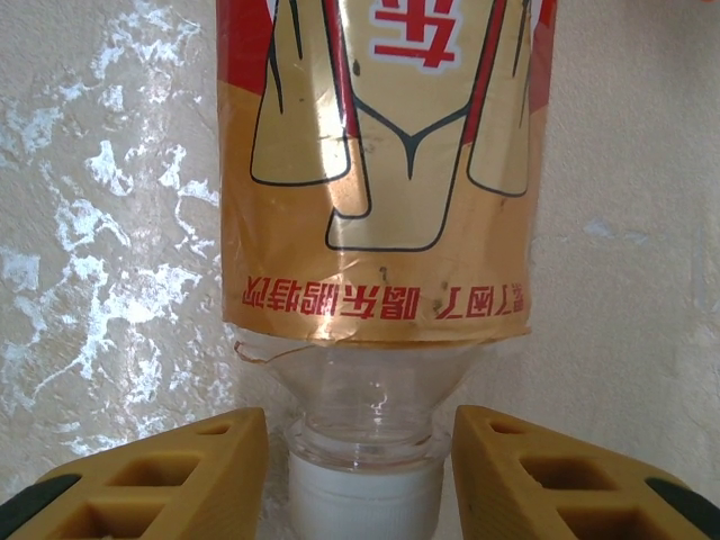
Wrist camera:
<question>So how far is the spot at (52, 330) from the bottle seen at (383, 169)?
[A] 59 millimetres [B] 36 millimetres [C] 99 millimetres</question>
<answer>C</answer>
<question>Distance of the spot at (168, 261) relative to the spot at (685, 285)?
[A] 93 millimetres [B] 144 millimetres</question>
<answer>B</answer>
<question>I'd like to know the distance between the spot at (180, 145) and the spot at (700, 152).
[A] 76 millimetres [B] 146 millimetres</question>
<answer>B</answer>
